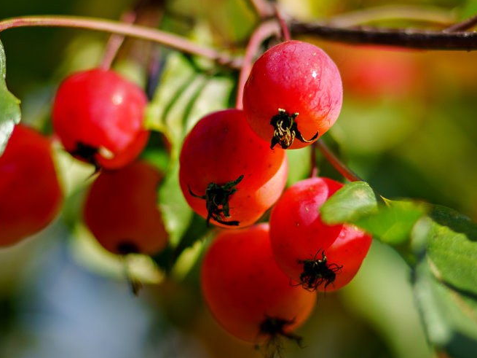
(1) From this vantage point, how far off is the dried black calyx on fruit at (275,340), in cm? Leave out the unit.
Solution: 10.1
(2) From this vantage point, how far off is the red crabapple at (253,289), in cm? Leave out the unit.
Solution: 9.6
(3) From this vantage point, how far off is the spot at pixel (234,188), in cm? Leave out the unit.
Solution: 8.8
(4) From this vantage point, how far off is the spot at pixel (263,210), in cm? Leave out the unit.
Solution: 9.2
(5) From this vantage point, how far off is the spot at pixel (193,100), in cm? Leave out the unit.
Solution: 10.5
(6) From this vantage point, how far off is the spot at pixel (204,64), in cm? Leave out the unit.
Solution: 10.9
